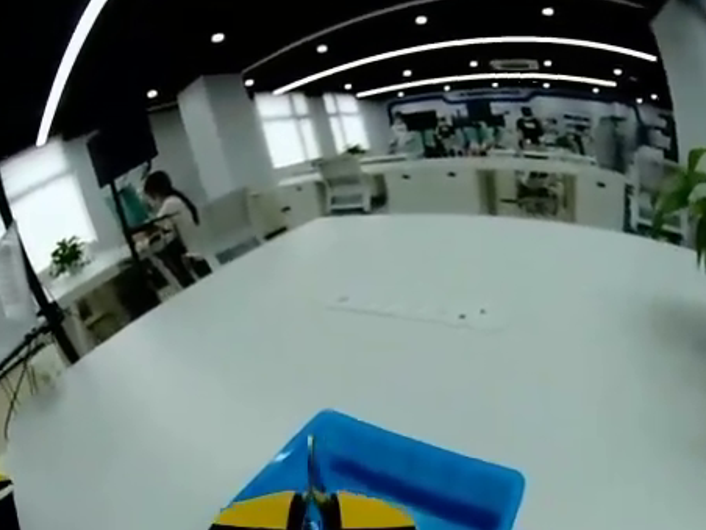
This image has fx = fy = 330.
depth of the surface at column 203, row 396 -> ~0.361 metres
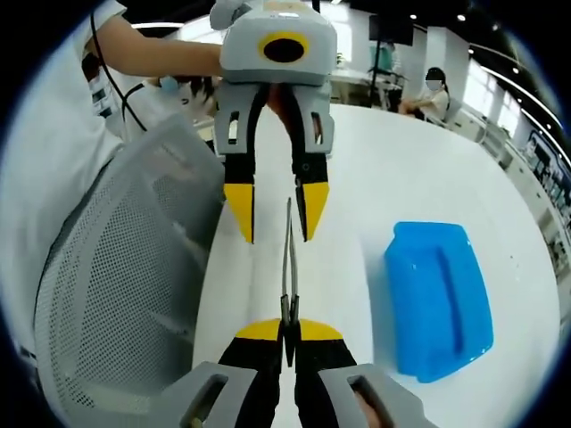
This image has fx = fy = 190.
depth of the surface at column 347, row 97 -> ~2.122 metres
